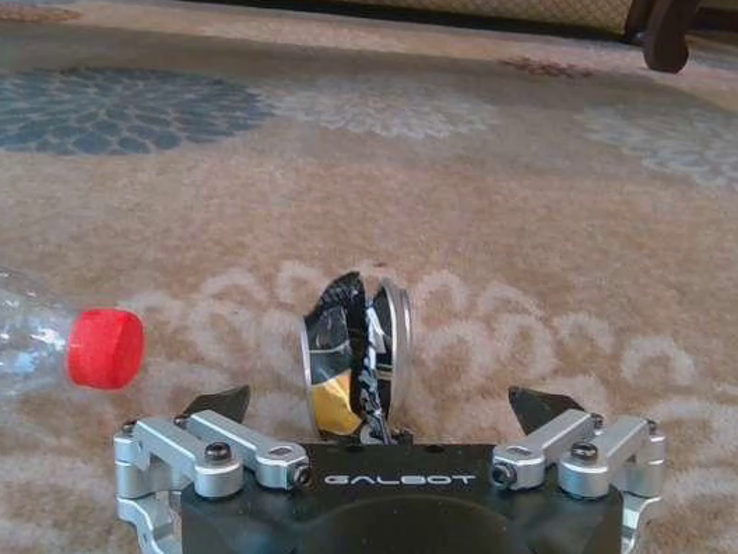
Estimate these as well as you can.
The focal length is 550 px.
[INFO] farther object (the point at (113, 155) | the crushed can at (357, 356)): The point at (113, 155).
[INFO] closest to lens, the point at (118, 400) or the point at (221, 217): The point at (118, 400).
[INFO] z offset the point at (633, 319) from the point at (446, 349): 1.8 inches.
